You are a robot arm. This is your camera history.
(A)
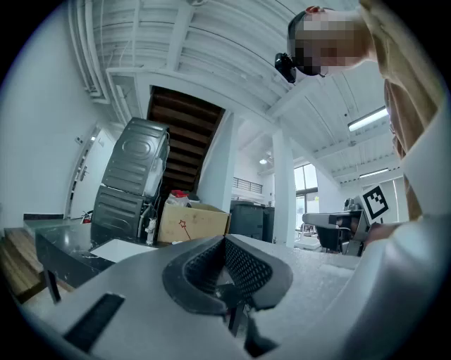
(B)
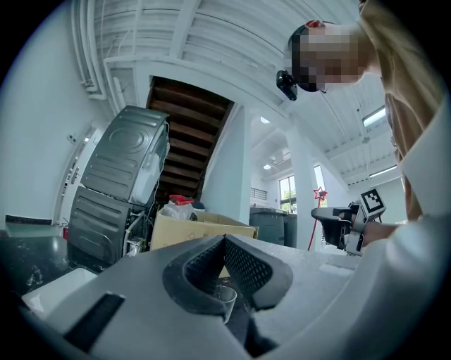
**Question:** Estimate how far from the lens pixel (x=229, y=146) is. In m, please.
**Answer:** 1.54 m

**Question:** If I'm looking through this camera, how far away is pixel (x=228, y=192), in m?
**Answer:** 1.16 m

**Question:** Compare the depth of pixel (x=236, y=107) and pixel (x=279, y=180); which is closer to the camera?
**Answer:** Pixel (x=236, y=107)

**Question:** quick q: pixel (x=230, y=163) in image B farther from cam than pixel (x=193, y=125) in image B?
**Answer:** No

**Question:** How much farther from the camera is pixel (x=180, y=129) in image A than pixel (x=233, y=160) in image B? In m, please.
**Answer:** 0.59 m

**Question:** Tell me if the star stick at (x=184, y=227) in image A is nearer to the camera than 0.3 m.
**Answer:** No

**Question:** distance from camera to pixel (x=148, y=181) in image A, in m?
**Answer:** 0.95 m

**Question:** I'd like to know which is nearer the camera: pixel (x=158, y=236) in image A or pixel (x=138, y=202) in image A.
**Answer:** Pixel (x=158, y=236) in image A

